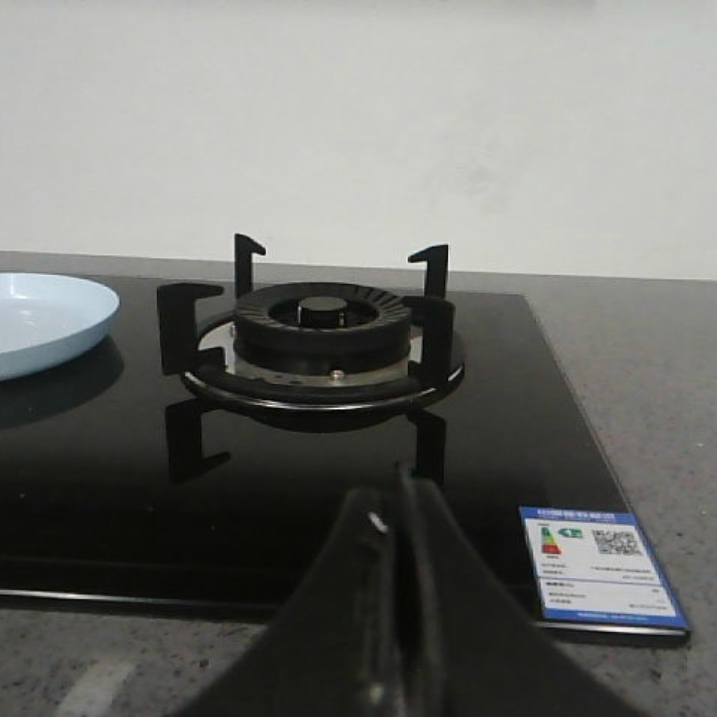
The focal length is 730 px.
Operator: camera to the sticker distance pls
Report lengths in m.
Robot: 0.262
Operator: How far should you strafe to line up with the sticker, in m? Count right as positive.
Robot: +0.074
